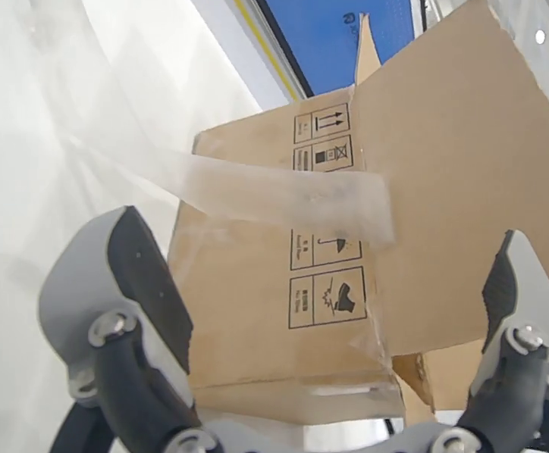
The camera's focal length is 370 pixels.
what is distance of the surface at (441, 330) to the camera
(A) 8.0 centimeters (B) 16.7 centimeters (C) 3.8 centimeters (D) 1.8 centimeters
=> B
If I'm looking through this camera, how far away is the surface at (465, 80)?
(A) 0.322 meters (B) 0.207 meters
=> B
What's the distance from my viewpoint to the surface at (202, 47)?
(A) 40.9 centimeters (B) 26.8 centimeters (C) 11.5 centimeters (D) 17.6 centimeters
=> A
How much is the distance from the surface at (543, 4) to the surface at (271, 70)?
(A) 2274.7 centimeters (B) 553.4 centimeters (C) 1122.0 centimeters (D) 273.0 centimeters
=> B
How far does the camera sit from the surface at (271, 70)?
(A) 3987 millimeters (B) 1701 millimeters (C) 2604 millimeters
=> C
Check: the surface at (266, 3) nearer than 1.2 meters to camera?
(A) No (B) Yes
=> A
